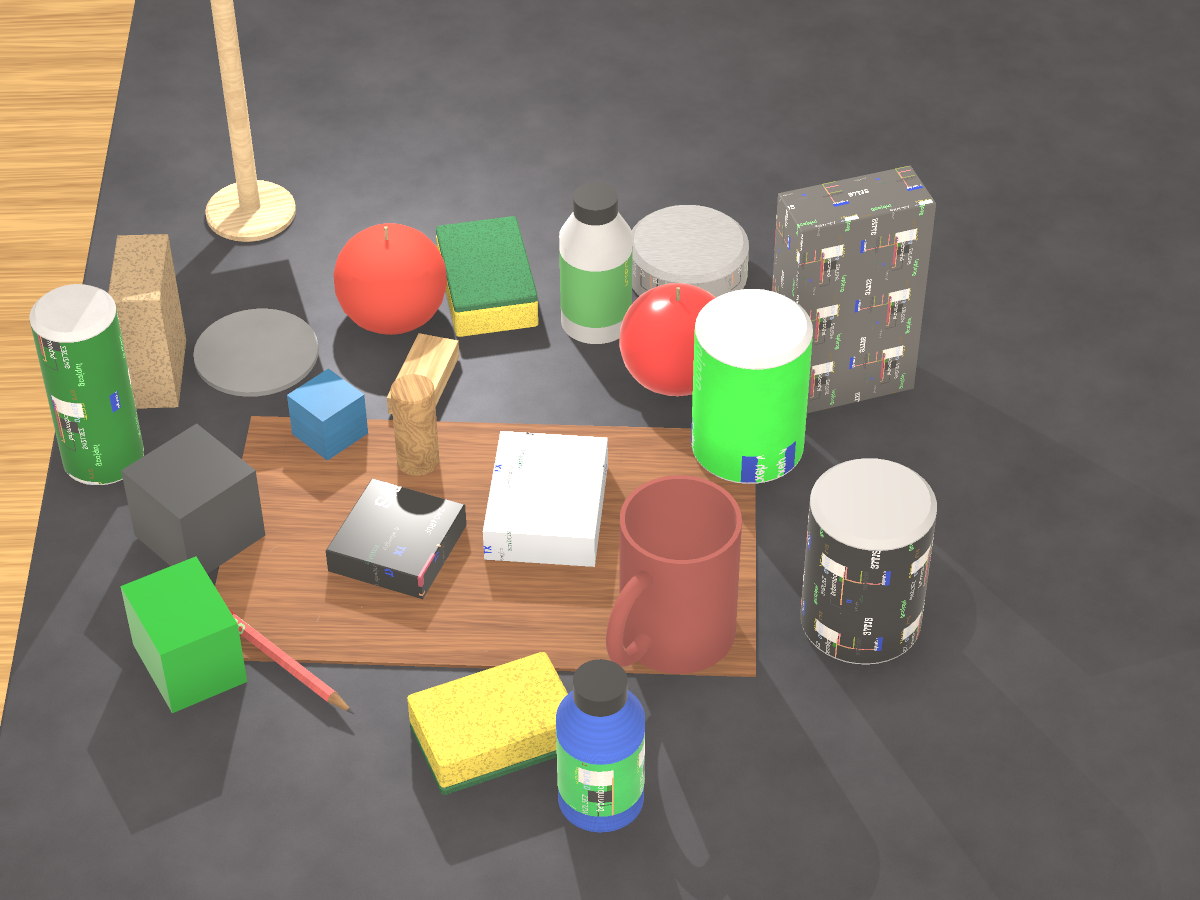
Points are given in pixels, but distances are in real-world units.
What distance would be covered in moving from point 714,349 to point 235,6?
2.160 feet

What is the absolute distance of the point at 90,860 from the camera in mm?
1348

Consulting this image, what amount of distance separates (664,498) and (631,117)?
0.495 meters

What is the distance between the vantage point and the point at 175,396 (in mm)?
1601

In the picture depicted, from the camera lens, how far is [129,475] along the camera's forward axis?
1477mm

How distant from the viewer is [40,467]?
245.7 centimetres

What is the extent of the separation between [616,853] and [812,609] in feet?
0.646

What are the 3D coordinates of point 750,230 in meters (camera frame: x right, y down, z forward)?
(0.109, -0.160, 1.738)

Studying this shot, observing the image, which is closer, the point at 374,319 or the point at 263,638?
the point at 263,638

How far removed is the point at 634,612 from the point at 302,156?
554 mm

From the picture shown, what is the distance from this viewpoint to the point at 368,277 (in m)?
1.610

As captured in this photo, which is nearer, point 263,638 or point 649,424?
point 263,638

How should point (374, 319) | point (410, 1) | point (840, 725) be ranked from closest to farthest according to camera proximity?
point (840, 725)
point (374, 319)
point (410, 1)

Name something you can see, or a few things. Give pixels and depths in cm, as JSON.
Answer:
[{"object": "can", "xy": [867, 560], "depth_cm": 137.7}, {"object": "bottle", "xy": [600, 749], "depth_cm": 130.8}]

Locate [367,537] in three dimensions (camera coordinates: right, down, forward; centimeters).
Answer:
(-14.5, 5.5, 149.2)

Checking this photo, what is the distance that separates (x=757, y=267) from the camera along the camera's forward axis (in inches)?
67.26

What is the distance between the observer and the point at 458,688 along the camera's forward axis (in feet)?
4.583

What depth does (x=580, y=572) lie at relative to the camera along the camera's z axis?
4.915 feet
